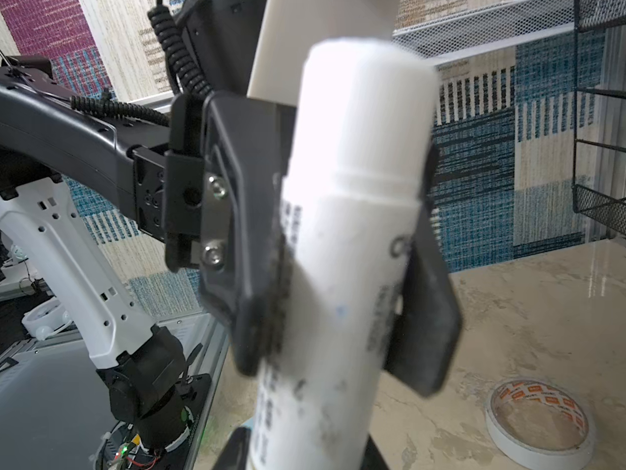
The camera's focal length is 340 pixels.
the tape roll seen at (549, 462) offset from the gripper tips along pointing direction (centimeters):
13.1
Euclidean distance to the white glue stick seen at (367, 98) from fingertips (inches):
3.3
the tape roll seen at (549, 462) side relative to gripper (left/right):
right
